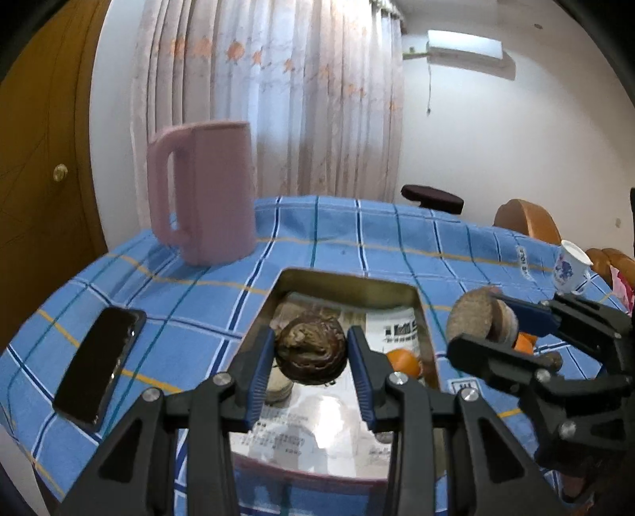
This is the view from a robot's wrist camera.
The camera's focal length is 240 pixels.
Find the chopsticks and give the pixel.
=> The camera can't see the chopsticks from here.
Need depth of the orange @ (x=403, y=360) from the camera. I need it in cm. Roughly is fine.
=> 17 cm
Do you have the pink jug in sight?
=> Yes
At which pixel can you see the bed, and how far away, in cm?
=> I can't answer that: there isn't a bed in the photo.
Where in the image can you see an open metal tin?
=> (x=346, y=278)
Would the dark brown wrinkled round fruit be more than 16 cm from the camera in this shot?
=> No
